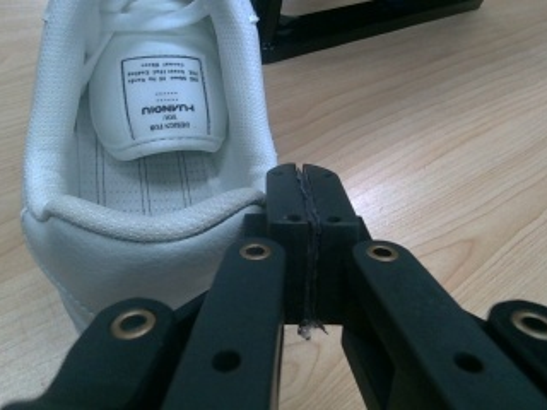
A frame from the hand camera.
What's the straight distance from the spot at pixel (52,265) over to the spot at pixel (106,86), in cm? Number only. 8.6
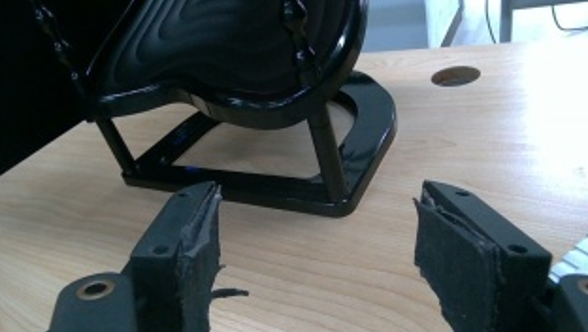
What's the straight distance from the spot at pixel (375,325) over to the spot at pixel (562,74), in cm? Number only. 32.1
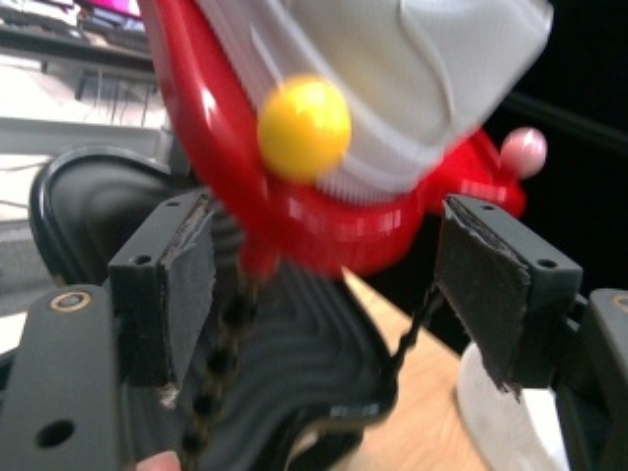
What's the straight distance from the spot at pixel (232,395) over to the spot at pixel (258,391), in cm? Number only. 2.2
